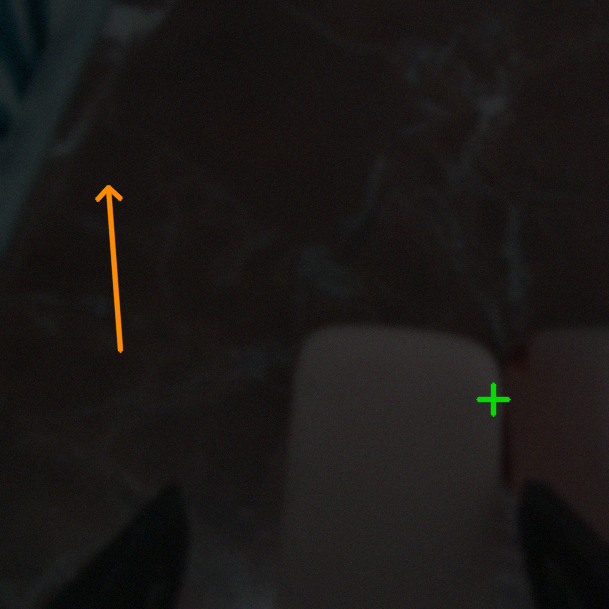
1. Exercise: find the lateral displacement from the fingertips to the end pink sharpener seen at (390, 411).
right 9 millimeters
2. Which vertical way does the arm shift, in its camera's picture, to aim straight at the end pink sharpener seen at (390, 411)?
up
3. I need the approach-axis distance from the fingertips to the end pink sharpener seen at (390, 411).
11 millimeters
